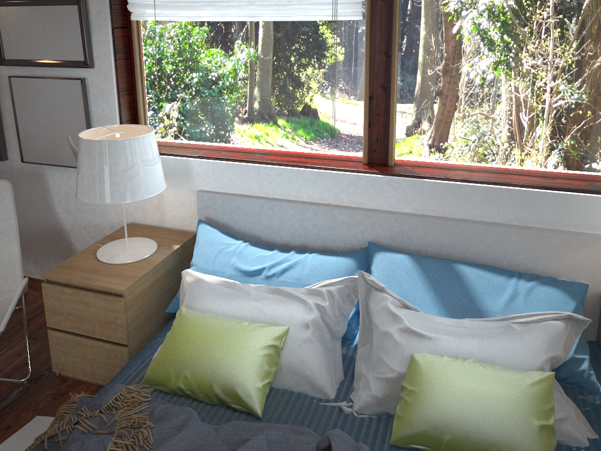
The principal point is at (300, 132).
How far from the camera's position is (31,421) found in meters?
2.06

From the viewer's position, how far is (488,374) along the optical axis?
1596mm

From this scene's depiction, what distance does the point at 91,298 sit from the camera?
7.11 feet

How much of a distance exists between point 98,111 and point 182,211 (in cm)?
70

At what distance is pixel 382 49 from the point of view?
232cm

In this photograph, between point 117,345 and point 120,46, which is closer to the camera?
point 117,345

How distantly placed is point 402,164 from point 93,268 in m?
1.48

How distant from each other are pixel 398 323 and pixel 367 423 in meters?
0.33

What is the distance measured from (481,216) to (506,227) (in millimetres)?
110

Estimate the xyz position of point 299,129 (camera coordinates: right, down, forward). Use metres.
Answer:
(0.00, -0.02, 2.54)

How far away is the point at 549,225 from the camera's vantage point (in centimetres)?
212

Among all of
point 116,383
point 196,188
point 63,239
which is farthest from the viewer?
point 63,239

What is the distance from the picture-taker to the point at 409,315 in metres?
1.84

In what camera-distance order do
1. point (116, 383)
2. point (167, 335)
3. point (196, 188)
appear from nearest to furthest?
1. point (116, 383)
2. point (167, 335)
3. point (196, 188)

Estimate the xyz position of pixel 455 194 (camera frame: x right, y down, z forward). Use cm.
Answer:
(67, 27, 222)

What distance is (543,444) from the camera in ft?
4.79

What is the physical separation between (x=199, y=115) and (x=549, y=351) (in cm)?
188

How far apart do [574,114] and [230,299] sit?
1.60 m

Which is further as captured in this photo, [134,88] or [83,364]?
[134,88]

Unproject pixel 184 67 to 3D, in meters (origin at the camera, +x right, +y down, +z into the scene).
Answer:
(-0.61, -0.34, 2.67)

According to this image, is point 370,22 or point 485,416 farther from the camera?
point 370,22

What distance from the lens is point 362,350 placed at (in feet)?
6.19

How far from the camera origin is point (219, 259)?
2.31m
